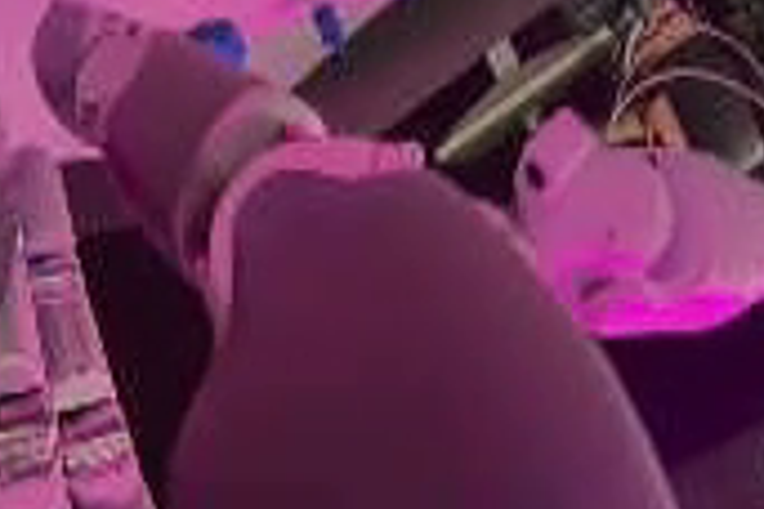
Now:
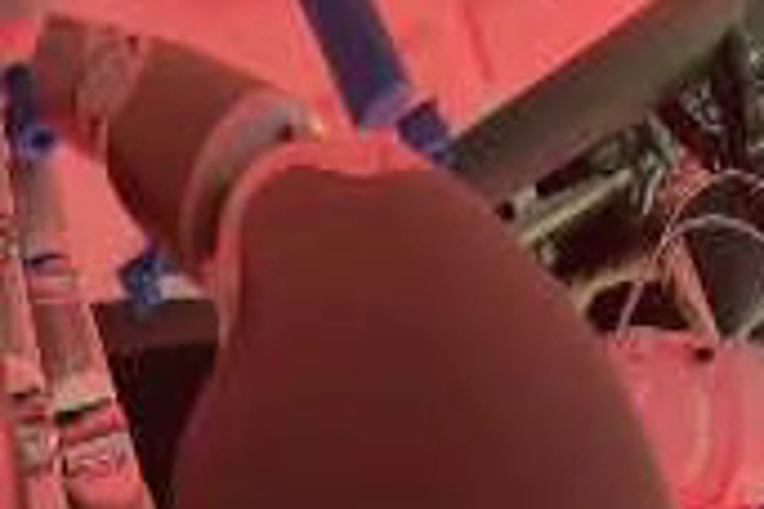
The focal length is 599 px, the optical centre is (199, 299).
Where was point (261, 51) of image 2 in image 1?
out of view
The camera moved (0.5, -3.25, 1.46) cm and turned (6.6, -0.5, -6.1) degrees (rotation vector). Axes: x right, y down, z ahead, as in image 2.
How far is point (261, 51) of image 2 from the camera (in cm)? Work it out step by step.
Match in image 1: out of view, so can't triangulate
Depth: about 17.7 cm
